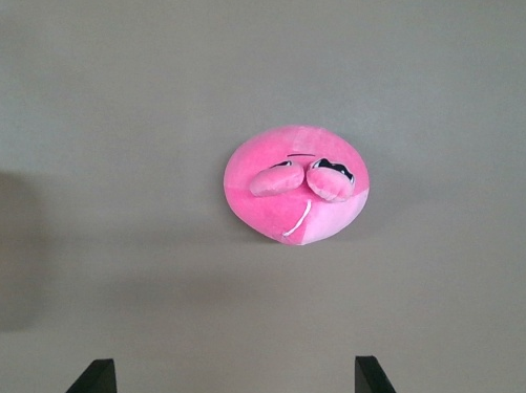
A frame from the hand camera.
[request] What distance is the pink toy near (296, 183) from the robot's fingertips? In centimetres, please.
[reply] Looks like 29.5 centimetres.
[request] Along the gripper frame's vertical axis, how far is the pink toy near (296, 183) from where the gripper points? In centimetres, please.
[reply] The gripper should go 6.4 centimetres up.
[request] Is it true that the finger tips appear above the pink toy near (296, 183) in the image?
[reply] No.
